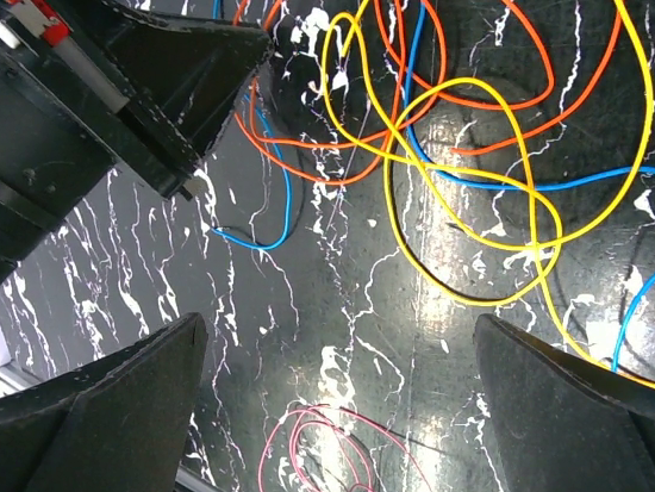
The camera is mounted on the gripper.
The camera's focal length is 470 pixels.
> Estimate how far from the lens pixel column 153, row 231 is.
Around 14.4 in.
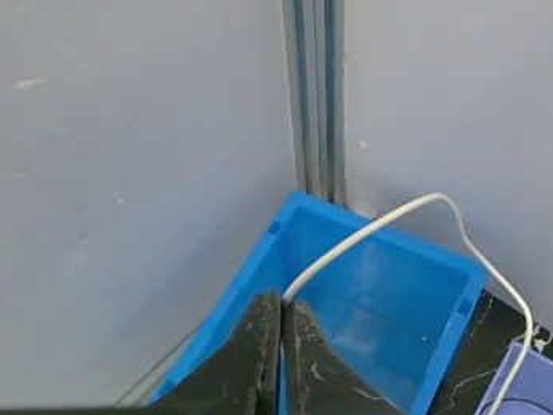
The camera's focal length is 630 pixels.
> Estimate how far from the lens pixel column 436, row 364 is.
Around 14.7 in.
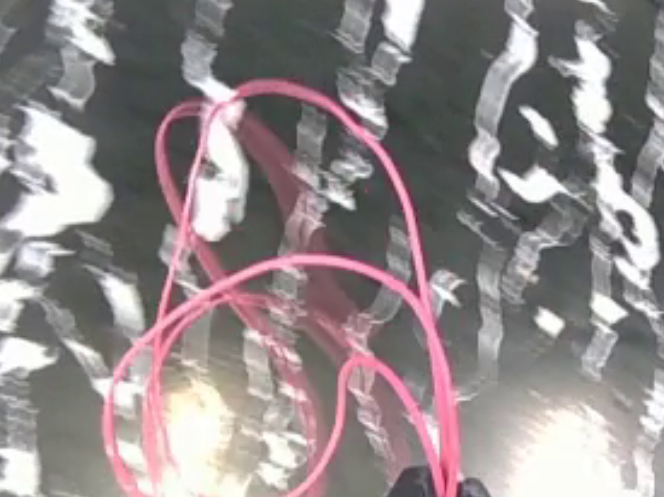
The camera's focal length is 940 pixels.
> Estimate how far from the lens pixel column 421, row 375 is.
Around 12.7 in.
